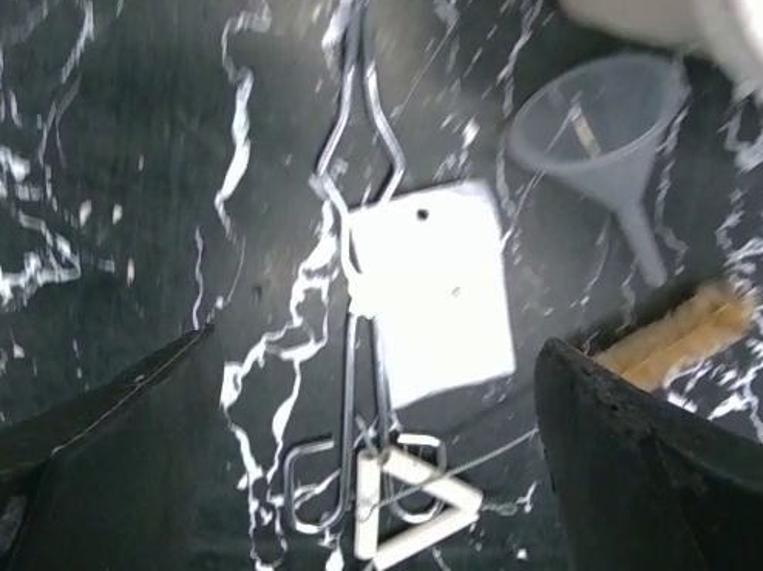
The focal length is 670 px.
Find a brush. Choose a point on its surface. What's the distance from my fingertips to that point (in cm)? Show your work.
Where the fingertips would meet: at (372, 348), depth ≈ 14.9 cm
Brush: at (675, 343), depth ≈ 29.9 cm
Ahead = object depth − fingertip depth = 29.9 − 14.9 = 15.0 cm
Right of the fingertips ≈ 13.4 cm
Down from the fingertips ≈ 1.6 cm
Straight-line distance = √(ahead² + right² + down²) = √(15.0² + 13.4² + 1.6²) = 20.2 cm
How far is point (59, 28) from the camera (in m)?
0.236
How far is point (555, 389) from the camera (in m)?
0.132
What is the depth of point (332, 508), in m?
0.316
